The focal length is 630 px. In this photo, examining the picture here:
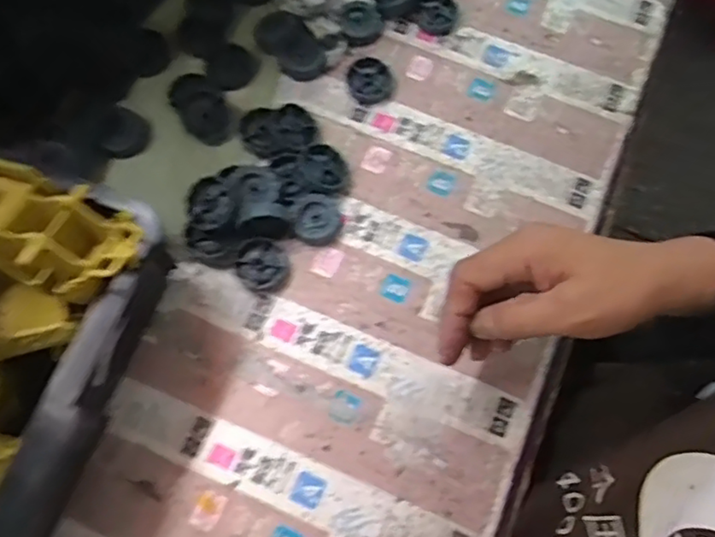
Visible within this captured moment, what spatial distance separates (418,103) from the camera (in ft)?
1.71

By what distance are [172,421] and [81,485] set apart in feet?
0.22

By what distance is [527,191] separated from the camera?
1.620 ft

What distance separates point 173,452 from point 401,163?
0.27 metres

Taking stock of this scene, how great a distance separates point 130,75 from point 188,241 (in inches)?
5.97

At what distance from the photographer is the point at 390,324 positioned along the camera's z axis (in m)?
0.46

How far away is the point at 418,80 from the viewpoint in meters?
0.53

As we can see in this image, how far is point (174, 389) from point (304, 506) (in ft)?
0.40

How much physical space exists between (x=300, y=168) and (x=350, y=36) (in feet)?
0.43

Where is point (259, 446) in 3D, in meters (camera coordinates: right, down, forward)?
(-0.067, 0.122, 0.435)

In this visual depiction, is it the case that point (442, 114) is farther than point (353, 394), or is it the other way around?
point (442, 114)

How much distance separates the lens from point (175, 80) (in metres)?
0.51

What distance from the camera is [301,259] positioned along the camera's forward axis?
1.567 ft

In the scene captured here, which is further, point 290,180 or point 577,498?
point 290,180

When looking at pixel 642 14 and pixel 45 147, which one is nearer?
pixel 45 147

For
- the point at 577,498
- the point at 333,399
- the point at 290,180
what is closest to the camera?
the point at 577,498

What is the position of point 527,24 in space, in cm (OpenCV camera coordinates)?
(14.6, -21.0, 53.5)

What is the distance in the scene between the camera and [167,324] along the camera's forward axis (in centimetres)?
46.2

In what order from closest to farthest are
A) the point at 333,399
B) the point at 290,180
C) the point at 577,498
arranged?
1. the point at 577,498
2. the point at 333,399
3. the point at 290,180

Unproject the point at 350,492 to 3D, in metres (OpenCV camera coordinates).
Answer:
(-0.004, 0.151, 0.424)

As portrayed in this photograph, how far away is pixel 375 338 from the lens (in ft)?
1.51

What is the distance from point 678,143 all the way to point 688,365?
1041mm

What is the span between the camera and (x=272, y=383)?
1.468 ft
